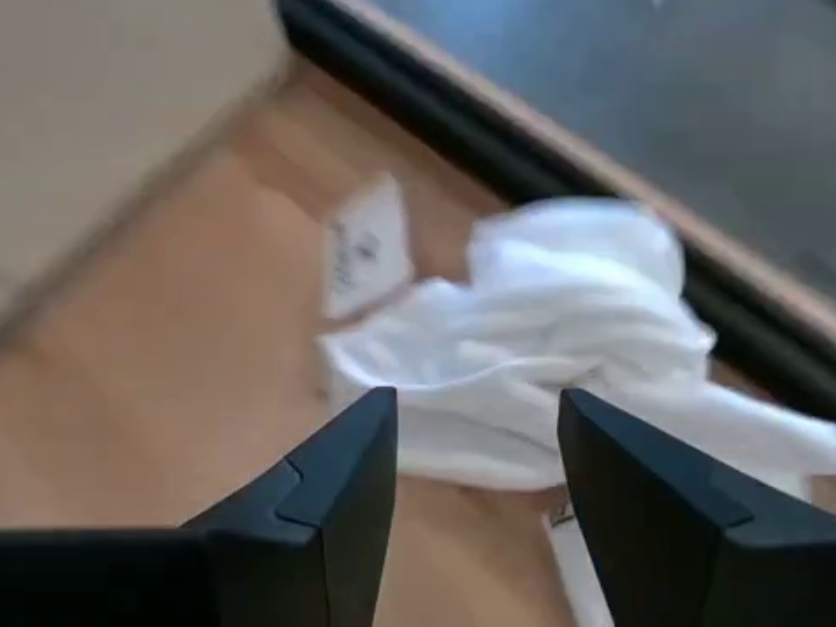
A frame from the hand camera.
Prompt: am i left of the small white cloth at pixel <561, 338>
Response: yes

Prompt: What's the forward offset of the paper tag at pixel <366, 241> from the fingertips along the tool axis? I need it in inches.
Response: 4.8 inches

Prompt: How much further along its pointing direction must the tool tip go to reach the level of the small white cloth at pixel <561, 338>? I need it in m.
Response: 0.066 meters

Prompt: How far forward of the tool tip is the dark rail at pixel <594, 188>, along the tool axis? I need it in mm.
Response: 117 millimeters

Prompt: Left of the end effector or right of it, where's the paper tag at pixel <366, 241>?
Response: left

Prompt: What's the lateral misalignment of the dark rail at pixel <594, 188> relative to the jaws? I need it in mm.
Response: 51 millimeters to the right

